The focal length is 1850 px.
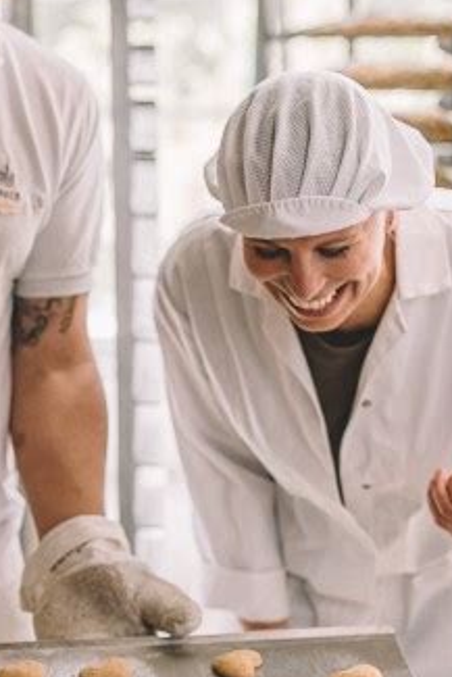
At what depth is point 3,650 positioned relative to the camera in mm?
1989

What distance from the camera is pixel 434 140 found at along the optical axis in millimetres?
3845

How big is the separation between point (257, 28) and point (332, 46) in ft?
4.63

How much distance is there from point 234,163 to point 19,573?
79cm

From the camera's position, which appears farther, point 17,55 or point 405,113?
point 405,113

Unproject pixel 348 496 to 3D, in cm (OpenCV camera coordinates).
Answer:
(16, 21, 247)

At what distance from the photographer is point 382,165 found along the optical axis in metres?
2.19

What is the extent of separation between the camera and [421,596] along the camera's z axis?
8.36ft

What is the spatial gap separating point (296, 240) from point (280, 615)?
61 centimetres

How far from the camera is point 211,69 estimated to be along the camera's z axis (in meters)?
5.47

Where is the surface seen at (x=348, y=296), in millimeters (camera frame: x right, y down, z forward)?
(149, -51, 2259)

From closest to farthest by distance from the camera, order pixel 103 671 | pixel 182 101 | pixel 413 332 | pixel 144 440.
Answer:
pixel 103 671
pixel 413 332
pixel 144 440
pixel 182 101

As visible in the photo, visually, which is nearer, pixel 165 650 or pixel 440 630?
pixel 165 650

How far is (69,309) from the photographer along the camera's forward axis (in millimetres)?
2529

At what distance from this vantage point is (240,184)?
2175 millimetres

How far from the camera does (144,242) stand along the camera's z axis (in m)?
3.63

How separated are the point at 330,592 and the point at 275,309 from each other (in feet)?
1.34

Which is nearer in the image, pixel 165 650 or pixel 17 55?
pixel 165 650

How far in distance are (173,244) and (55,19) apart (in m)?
3.14

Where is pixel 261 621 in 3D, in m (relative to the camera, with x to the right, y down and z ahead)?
(0.05, 0.39, 2.53)

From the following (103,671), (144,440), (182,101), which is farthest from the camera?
(182,101)

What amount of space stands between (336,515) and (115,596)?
40cm

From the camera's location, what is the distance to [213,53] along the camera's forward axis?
542cm
